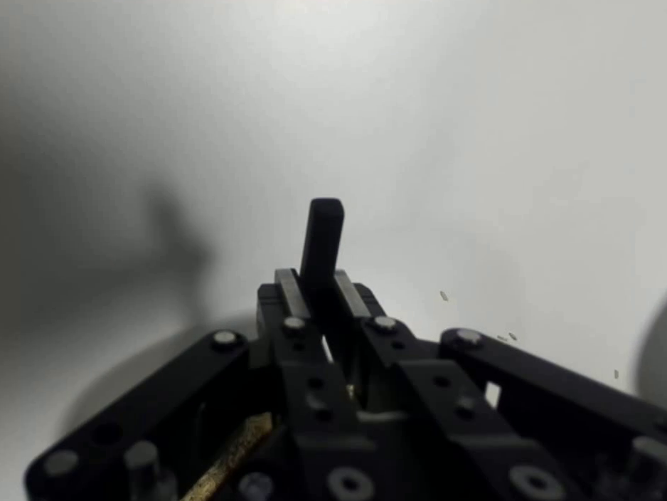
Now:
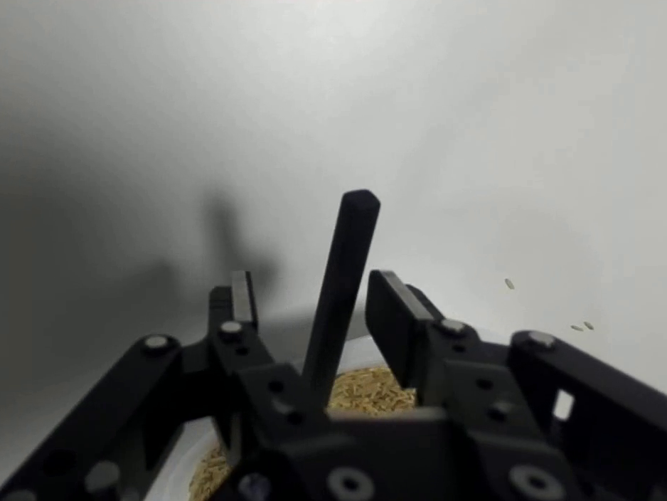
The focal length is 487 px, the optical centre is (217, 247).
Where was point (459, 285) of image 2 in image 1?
[396, 292]
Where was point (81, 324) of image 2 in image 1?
[32, 303]
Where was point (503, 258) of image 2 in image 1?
[438, 270]
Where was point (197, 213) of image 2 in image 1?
[151, 206]
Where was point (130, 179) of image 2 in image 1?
[87, 169]
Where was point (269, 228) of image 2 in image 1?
[219, 225]
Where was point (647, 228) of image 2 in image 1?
[572, 252]
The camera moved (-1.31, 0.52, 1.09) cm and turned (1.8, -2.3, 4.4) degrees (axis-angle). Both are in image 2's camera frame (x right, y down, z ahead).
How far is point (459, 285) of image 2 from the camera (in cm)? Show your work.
Same point in image 1: (396, 292)
Lens distortion: small
Corrected for the turn = (396, 292) rotated by (-1.8, 2.3, -4.4) degrees = (423, 293)
Parallax in x = 423 - 459 = -36 px
Pixels from centre = 423 - 217 = 206 px
Depth = (focal length * move right - pixels from centre * move ahead) / parallax = (487 * (-1.31) - 206 * 1.09) / (-36) = (-637.97 - 224.54) / (-36) = -862.51 / (-36) = 24.0 cm
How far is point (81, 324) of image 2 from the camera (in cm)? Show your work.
Same point in image 1: (32, 303)
Lens distortion: small
Corrected for the turn = (32, 303) rotated by (-1.8, 2.3, -4.4) degrees = (59, 331)
Parallax in x = 59 - 81 = -22 px
Pixels from centre = 59 - 217 = -158 px
Depth = (focal length * move right - pixels from centre * move ahead) / parallax = (487 * (-1.31) - (-158) * 1.09) / (-22) = (-637.97 - (-172.22)) / (-22) = -465.75 / (-22) = 21.2 cm
